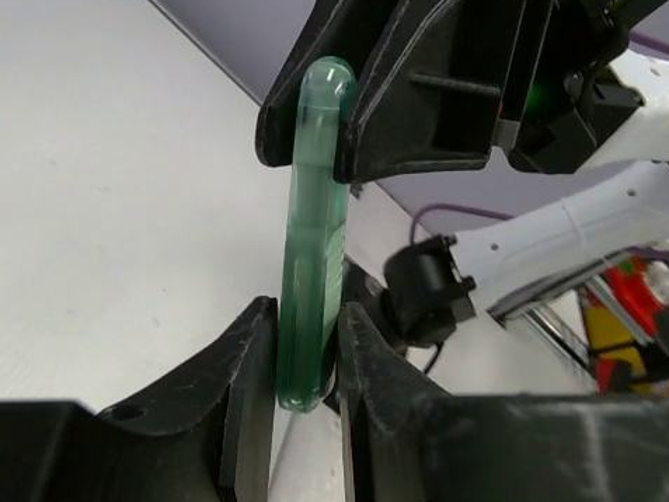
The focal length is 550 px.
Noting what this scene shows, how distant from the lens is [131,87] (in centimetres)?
54.5

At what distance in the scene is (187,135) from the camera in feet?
1.87

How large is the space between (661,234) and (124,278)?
43.0cm

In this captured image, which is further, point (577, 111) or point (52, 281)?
point (52, 281)

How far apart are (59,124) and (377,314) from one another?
0.33 metres

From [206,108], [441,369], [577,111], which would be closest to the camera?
[577,111]

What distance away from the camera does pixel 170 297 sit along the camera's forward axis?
1.470 ft

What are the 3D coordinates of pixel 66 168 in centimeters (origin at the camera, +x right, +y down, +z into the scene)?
(-21.7, -6.6, 44.0)

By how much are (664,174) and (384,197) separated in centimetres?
41.6

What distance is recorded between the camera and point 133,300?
1.385 ft

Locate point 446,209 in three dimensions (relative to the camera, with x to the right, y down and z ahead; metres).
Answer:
(0.165, -0.061, 0.809)

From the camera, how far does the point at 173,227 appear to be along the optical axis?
48.9 cm

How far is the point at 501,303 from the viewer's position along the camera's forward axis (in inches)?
33.21

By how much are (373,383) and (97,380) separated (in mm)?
334

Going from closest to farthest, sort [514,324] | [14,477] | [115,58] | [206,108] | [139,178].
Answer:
[14,477] < [139,178] < [115,58] < [206,108] < [514,324]

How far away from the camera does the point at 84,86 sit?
0.50 metres

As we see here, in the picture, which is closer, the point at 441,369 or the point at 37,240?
the point at 37,240

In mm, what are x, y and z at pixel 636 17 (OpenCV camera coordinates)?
(138, -107, 249)

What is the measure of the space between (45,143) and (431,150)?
386 millimetres

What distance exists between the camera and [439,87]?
15.3 cm

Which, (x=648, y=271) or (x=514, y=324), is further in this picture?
(x=648, y=271)

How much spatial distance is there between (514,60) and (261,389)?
0.14 m

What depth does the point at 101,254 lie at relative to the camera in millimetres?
422
